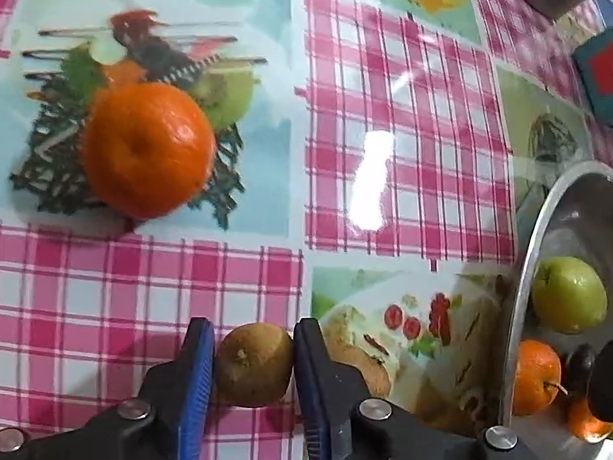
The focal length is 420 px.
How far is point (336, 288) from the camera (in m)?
0.15
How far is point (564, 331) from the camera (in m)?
0.16
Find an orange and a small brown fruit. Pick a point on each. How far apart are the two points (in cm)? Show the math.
Orange: pixel (148, 144), depth ≈ 10.6 cm
Small brown fruit: pixel (254, 362), depth ≈ 11.6 cm
Gap across the image ≈ 6.7 cm
Depth gap = 11.6 - 10.6 = 1.0 cm
Straight-line distance = √(gap across the image² + depth gap²) = √(6.7² + 1.0²) = 6.8 cm
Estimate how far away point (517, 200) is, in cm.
19.0
